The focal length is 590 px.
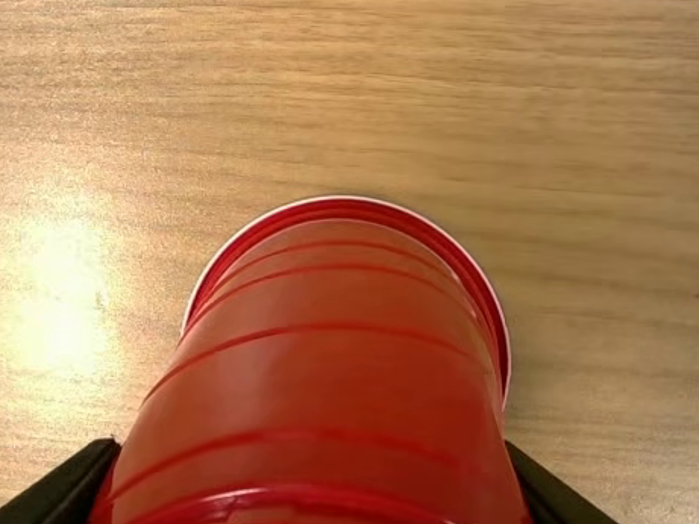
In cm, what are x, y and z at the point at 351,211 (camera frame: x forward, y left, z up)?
(16.3, 0.0, 1.4)

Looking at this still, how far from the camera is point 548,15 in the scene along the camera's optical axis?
153 mm

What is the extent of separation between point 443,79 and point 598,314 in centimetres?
7.9

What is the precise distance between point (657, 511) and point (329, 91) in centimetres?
15.9

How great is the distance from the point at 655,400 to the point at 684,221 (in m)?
0.05

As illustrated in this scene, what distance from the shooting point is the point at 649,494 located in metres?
0.18

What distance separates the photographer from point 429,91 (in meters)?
0.16

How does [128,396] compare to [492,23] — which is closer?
[492,23]

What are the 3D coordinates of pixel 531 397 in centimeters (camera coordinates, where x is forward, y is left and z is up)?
(17.7, -5.3, -4.0)

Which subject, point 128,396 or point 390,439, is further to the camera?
point 128,396

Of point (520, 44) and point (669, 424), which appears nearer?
point (520, 44)

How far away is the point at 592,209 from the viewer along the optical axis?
164mm

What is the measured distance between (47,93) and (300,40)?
0.235 feet

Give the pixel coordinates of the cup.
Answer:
(326, 405)

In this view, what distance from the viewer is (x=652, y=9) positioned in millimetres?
153

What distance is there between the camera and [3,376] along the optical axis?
17.4cm

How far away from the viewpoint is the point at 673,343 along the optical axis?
17.3 centimetres

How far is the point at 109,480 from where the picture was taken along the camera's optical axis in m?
0.08
